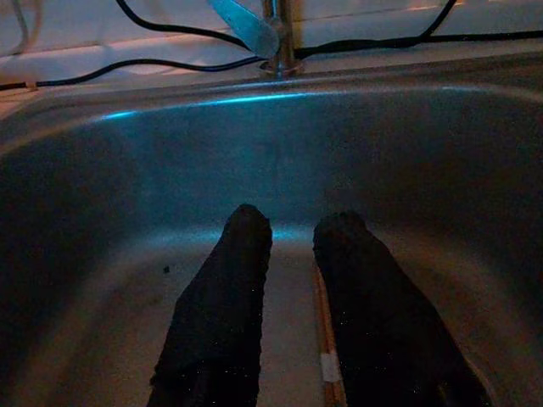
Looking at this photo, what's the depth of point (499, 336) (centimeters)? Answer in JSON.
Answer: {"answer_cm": 26.8}
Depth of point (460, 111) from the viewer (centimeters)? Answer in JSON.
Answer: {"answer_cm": 26.2}
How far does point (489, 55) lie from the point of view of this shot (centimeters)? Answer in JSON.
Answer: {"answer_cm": 31.0}
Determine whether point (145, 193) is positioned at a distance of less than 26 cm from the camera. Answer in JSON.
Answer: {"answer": false}
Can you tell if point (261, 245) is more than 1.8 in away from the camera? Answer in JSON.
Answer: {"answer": true}
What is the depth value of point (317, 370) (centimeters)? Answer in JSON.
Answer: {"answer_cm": 27.7}
